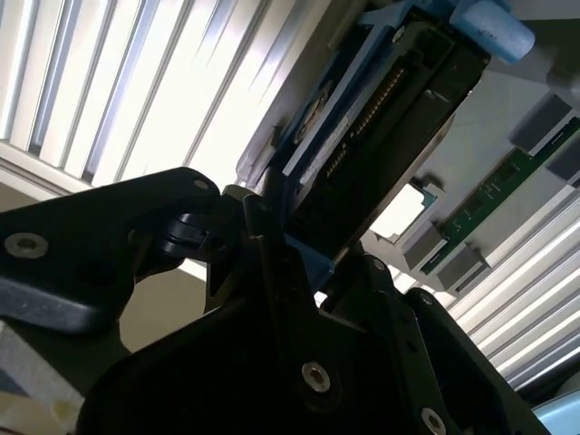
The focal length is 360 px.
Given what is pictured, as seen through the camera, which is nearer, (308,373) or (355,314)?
(308,373)

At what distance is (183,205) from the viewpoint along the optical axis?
0.327ft

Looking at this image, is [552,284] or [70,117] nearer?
[70,117]

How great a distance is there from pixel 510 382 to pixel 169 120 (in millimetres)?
415

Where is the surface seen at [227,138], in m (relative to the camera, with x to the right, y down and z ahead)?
(-0.044, -0.056, 0.255)

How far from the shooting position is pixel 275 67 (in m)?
0.23

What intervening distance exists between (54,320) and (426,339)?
0.311 feet

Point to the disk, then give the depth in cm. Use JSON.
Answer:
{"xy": [390, 126], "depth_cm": 11.4}

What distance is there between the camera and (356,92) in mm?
135

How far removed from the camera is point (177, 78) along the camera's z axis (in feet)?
0.78

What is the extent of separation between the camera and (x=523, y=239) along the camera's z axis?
0.28 metres

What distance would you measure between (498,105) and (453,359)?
0.20 meters

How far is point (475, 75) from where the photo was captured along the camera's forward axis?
0.11m

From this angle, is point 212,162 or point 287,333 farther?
point 212,162

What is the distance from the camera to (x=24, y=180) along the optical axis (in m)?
0.28

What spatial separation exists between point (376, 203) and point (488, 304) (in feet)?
0.86

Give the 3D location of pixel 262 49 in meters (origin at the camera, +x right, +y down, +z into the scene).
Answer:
(-0.017, -0.106, 0.226)

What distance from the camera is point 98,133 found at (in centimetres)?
25.7
